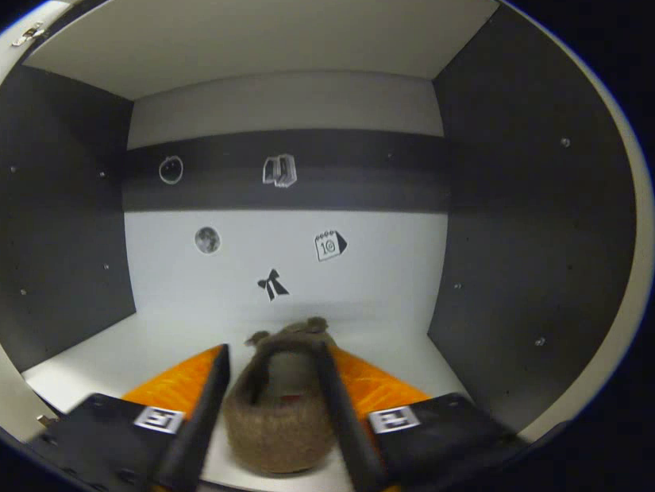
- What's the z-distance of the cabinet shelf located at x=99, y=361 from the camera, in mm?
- around 184 millimeters
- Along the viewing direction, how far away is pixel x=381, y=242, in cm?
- around 32.1 centimeters
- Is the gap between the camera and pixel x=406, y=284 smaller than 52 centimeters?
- yes
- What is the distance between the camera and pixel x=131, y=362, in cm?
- around 20.8 centimeters
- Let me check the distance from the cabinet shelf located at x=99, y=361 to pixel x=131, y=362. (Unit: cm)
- around 4.5 centimeters
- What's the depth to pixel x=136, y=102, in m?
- around 0.266 meters
